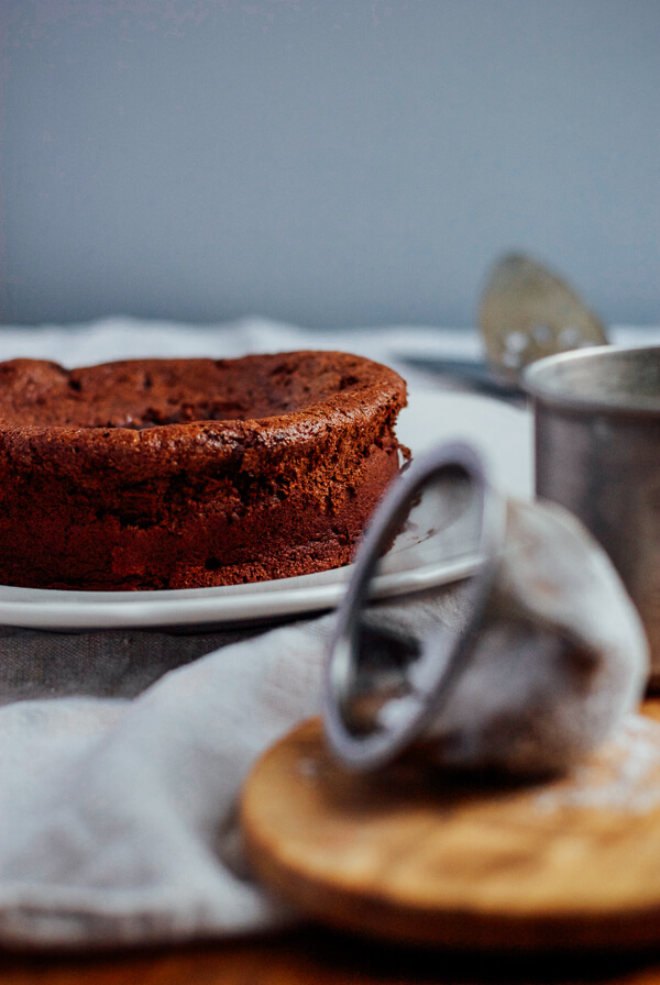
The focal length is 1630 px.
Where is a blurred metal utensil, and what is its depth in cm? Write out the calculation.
Pixel: (501, 644)
Edge pixels: (326, 710), (616, 575)
Span in pixels = sqrt((616 - 326)^2 + (710 - 575)^2) = 320 px
True span: about 7.3 cm
Distance from the camera = focal length * true span / span in pixels = 1630 * 7.3 / 320 = 37.2 cm
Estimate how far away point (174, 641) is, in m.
0.482
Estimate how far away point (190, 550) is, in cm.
51.4
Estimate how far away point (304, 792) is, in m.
0.376
